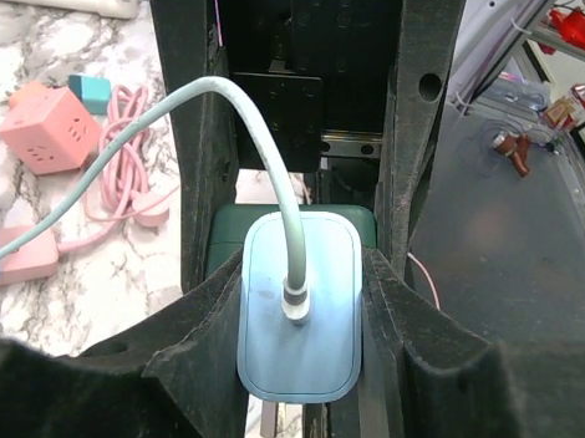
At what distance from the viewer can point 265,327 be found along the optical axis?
11.1 cm

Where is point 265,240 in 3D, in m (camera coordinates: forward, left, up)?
(0.118, 0.006, -0.005)

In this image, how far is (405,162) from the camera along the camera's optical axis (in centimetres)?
16.2

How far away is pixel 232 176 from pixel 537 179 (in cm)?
80.4

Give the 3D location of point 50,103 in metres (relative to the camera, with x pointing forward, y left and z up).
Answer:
(0.483, 0.233, 0.112)

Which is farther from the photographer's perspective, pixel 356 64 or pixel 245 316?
pixel 356 64

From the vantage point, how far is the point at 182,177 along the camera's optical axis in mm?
172

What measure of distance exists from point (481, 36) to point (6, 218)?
51.2 centimetres

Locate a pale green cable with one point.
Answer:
(130, 128)

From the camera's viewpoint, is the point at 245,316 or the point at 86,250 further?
the point at 86,250

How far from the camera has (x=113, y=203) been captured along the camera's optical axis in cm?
50.7

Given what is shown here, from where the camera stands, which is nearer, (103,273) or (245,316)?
(245,316)

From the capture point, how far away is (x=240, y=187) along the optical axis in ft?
2.000

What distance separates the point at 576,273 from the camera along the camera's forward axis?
74.0cm

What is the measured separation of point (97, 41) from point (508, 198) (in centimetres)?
67.1

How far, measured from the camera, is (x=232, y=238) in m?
0.168

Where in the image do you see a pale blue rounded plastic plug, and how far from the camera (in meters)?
(299,360), 0.108 meters

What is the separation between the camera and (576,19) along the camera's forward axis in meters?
1.283

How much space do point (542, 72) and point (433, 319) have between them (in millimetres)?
3305
